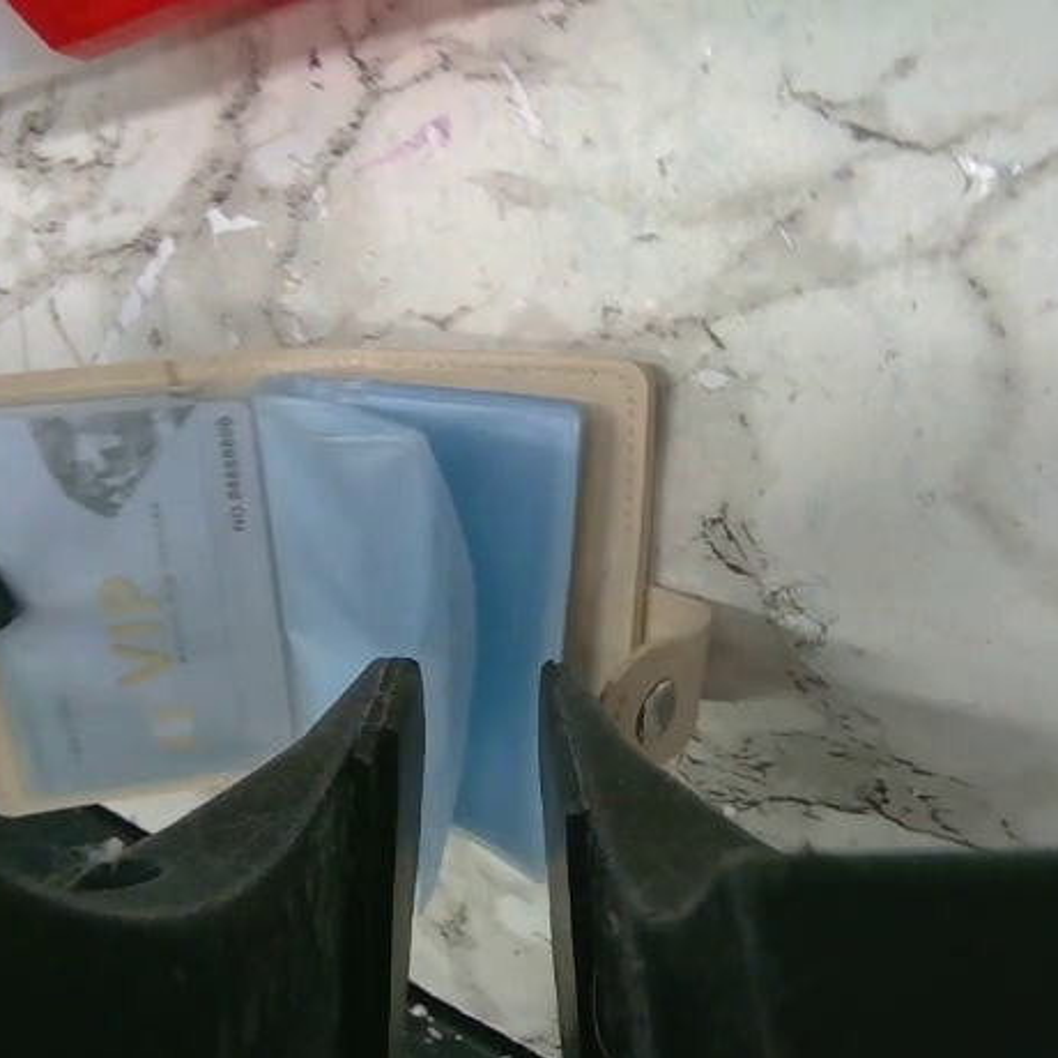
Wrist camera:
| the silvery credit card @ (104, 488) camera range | 0.196 meters |
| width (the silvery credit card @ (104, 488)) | 0.053 meters |
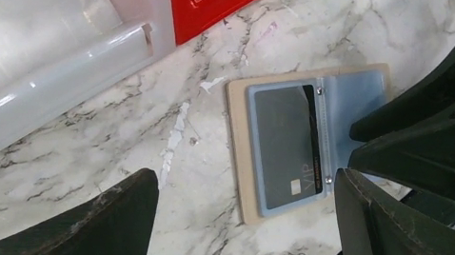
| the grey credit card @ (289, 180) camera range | 0.307 meters |
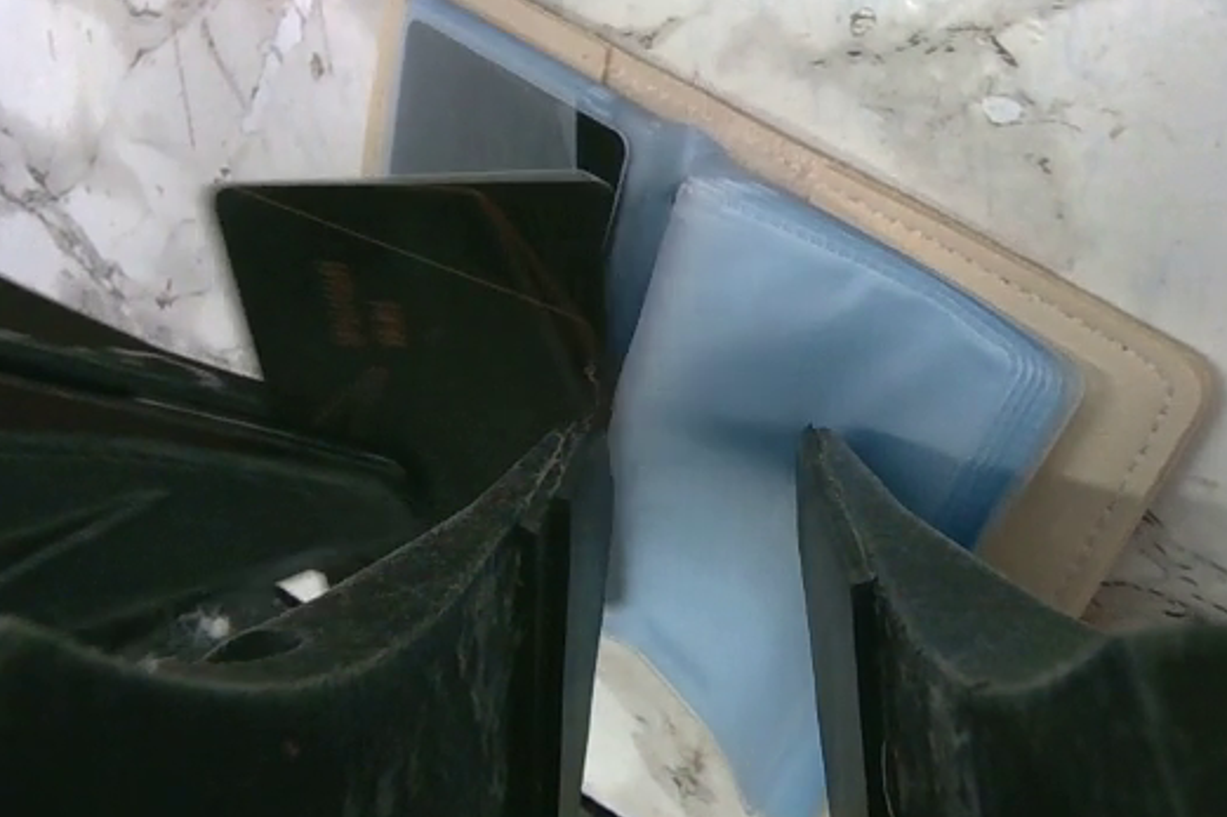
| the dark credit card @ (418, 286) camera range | 0.147 meters |
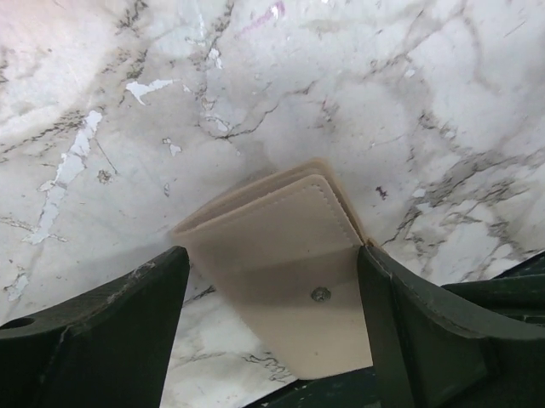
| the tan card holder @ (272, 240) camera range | 0.151 meters |
